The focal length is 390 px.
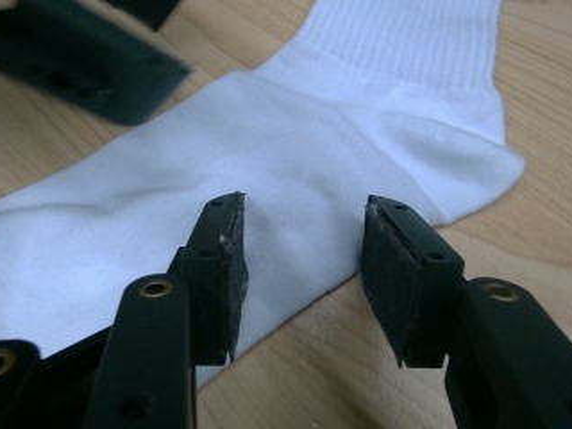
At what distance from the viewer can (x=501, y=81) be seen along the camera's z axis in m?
0.145

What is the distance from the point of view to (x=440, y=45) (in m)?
0.145

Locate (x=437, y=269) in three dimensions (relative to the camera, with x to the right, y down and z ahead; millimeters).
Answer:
(26, 9, 68)

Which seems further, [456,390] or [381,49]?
[381,49]

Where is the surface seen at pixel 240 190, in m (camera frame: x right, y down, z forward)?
(-0.013, -0.007, 0.110)

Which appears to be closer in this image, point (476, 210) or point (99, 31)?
point (99, 31)

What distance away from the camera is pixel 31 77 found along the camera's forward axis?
86 millimetres

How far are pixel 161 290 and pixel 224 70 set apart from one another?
0.334ft

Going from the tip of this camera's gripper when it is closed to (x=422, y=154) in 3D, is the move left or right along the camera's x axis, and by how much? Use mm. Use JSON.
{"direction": "right", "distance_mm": 38}

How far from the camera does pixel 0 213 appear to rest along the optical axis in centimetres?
11.5

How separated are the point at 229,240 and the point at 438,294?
0.040m

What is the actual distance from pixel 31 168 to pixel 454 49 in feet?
0.508

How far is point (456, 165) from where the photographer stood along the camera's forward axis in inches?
4.87

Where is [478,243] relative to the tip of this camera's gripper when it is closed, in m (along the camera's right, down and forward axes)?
(0.051, 0.002, 0.002)

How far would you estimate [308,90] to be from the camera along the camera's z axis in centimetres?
13.7

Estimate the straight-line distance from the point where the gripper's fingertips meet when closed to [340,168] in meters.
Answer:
0.025

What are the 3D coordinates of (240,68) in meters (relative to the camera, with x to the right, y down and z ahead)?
(-0.017, -0.055, 0.146)

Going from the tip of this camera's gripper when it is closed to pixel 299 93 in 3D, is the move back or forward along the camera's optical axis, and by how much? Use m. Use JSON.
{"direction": "forward", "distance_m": 0.024}

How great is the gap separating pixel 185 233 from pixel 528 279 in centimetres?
9.5

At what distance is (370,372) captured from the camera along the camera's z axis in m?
0.099

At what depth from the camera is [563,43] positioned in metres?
0.154

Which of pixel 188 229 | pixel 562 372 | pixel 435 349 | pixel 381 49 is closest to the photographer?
pixel 562 372

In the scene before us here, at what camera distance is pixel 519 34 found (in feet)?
0.512

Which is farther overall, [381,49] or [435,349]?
[381,49]

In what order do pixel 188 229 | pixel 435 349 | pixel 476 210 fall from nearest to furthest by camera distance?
pixel 435 349 < pixel 188 229 < pixel 476 210

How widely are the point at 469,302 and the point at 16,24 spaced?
0.335ft
